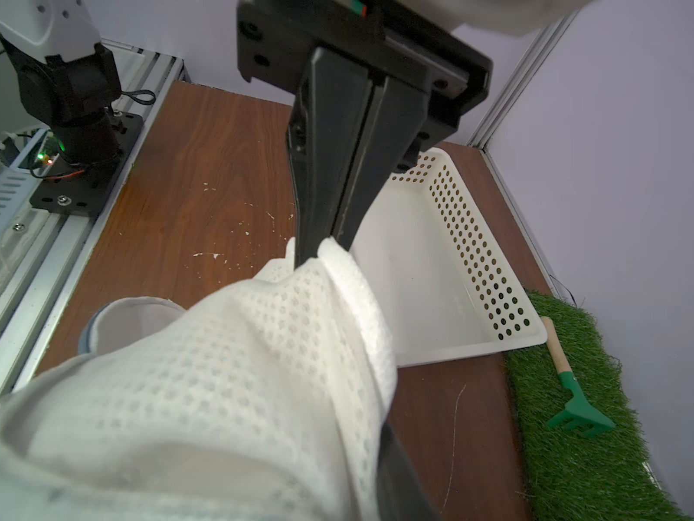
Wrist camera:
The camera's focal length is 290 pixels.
Relative to the camera, point (511,314) sits at a depth of four hundred two millimetres.
The range from the camera to point (217,119) is five hundred sixty millimetres.
The depth of point (603,219) is four hundred ninety-six millimetres.
